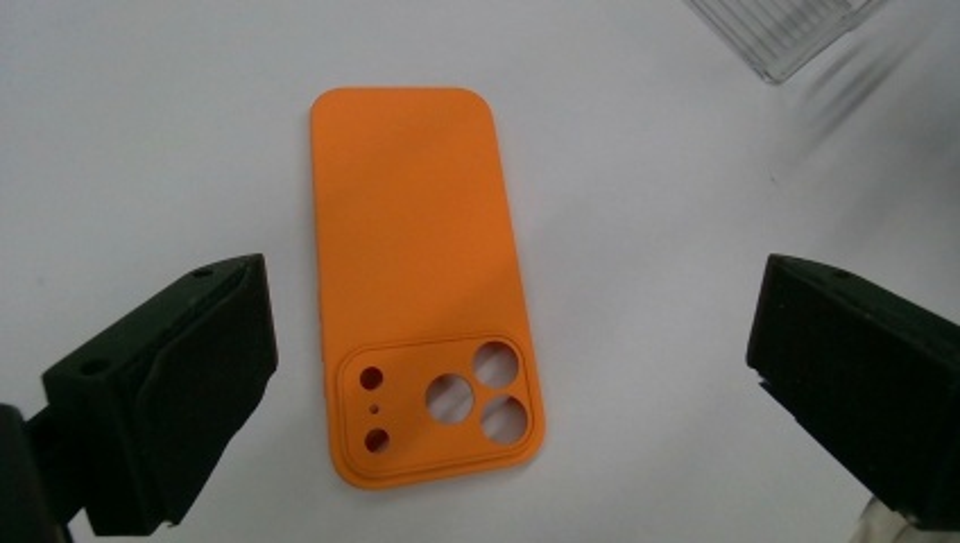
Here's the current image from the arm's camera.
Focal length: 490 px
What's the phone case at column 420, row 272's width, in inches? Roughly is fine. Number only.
3
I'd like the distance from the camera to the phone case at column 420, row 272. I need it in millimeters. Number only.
183
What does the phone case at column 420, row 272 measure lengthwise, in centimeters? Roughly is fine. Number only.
15
